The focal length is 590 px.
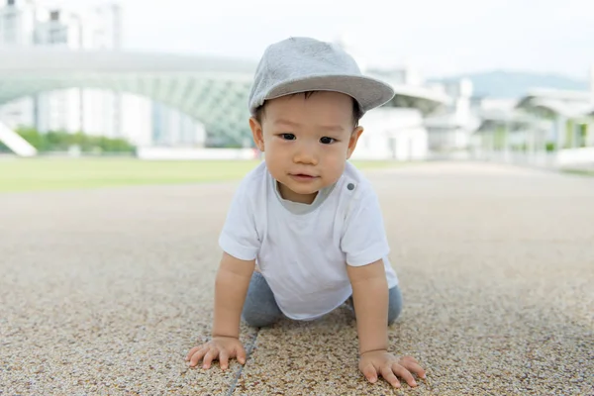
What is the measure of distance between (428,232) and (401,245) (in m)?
0.77

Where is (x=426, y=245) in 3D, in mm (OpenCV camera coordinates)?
(877, 319, 4039)

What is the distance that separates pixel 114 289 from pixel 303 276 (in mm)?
1149

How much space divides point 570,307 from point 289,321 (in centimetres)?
109

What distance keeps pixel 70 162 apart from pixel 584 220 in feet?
73.3

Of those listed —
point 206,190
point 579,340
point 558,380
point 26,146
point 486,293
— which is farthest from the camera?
point 26,146

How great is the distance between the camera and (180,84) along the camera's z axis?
50094 mm

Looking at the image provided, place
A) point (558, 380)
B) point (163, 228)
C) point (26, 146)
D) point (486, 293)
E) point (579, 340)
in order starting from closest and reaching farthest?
point (558, 380), point (579, 340), point (486, 293), point (163, 228), point (26, 146)

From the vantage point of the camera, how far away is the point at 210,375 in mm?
1556

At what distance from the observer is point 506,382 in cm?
150

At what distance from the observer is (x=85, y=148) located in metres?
47.4

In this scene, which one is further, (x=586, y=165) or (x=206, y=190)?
(x=586, y=165)

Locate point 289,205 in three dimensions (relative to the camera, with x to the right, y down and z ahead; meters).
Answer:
(-0.02, 0.02, 1.73)

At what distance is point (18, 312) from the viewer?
7.19ft

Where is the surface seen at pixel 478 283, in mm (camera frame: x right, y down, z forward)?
(841, 396, 2752)

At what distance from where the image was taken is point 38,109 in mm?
79500

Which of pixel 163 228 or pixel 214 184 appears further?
pixel 214 184

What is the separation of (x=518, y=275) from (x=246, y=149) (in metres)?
40.1

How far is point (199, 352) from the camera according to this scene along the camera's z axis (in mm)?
1653

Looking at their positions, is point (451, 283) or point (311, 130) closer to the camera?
point (311, 130)

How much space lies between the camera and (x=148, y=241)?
4.14 m

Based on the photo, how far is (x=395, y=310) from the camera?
2.01 meters

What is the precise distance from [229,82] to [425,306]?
156ft
